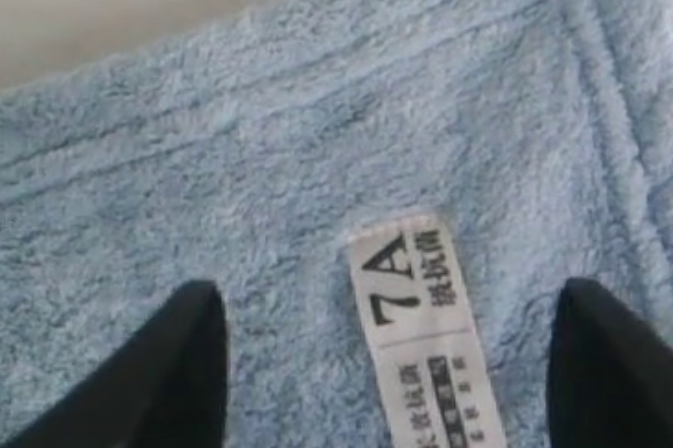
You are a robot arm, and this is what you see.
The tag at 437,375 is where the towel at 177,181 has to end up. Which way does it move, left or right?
right
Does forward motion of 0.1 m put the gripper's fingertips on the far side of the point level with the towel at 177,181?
yes
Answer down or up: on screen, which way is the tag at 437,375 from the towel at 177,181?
down
